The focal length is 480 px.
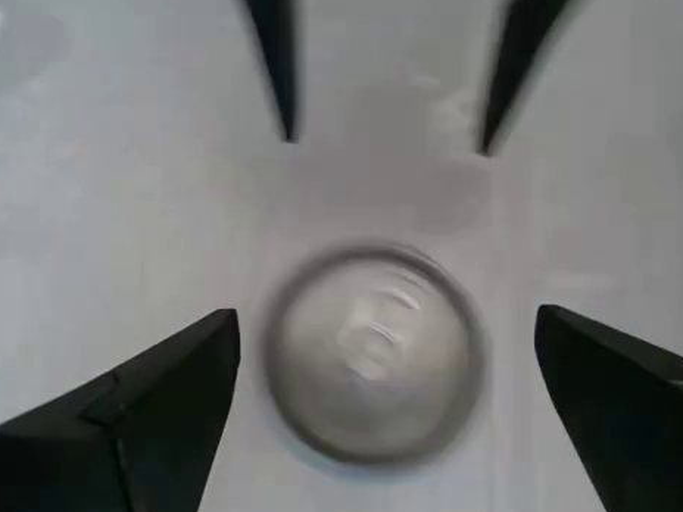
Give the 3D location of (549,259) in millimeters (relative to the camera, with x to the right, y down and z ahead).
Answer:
(104, 2, 237)

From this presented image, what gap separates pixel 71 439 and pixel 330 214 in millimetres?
198

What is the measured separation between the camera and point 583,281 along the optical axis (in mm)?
234

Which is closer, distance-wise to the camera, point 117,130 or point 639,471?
point 639,471

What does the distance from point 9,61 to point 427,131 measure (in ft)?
0.792

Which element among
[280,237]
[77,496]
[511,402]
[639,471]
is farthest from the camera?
[280,237]

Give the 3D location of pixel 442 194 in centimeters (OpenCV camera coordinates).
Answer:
(5.2, -3.2, 24.7)

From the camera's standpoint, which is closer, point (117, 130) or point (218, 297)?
point (218, 297)

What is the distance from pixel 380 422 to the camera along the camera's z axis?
22.0cm

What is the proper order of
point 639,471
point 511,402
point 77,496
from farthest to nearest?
point 511,402, point 639,471, point 77,496

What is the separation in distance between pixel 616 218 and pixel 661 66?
9.7cm

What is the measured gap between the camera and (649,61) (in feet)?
0.865

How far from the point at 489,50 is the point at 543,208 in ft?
0.316

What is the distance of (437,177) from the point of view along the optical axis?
0.817 ft

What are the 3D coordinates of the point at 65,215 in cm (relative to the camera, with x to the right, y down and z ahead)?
(-14.4, -2.1, 24.8)

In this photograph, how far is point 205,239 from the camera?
0.243 m

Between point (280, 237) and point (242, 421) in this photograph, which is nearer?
point (242, 421)

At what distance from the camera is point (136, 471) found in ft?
0.206

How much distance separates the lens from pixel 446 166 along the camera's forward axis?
9.86 inches

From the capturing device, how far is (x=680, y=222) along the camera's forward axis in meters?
0.240

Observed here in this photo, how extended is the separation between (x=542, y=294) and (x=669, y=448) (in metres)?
0.172

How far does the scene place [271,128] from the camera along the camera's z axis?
0.258m

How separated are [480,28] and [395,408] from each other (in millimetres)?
214
